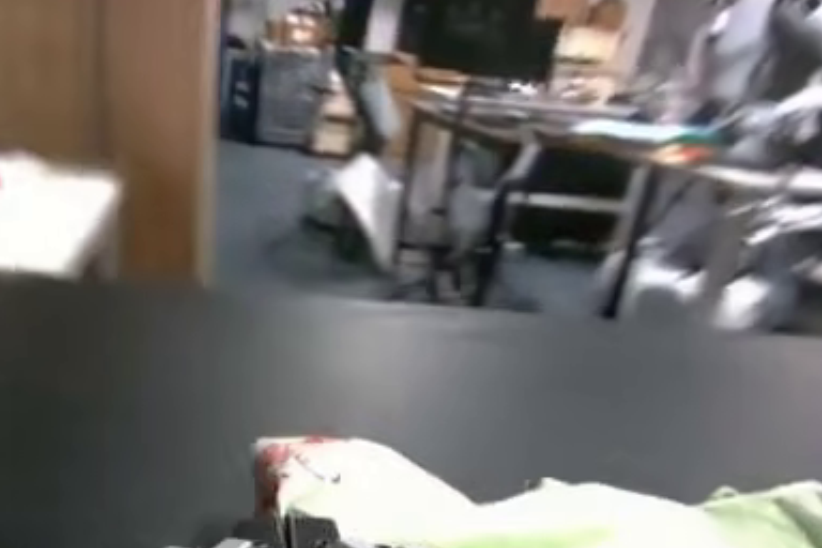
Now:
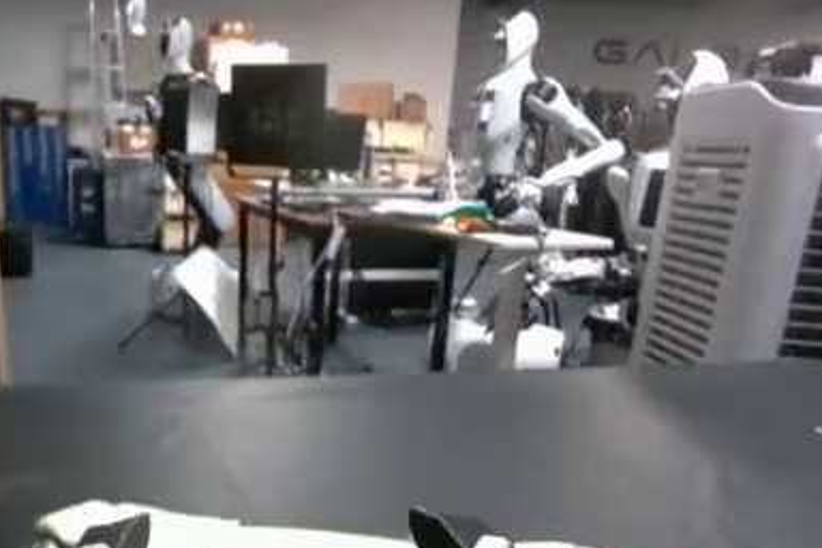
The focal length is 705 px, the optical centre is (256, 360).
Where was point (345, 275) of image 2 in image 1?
[514, 197]
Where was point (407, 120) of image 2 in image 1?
[600, 27]
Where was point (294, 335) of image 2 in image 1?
[462, 257]
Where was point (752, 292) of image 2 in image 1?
out of view
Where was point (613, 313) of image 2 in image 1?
out of view
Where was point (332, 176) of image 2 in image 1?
[515, 87]
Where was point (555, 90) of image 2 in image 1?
[817, 0]
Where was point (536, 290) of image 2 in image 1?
[749, 236]
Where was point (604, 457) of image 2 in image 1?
out of view
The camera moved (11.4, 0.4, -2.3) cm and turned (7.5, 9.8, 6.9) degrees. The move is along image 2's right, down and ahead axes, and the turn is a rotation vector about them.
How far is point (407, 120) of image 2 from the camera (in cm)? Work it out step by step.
In image 1: (600, 27)
Lens distortion: small
Without the rotation = (600, 27) rotated by (-7.5, -9.8, -6.9) degrees = (416, 122)
Parallax in x = 416 - 407 = 9 px, too small to triangulate
Estimated depth ≈ 684.7 cm
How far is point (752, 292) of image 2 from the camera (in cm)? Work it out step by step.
In image 1: out of view, so can't triangulate
Estimated depth ≈ 126.0 cm
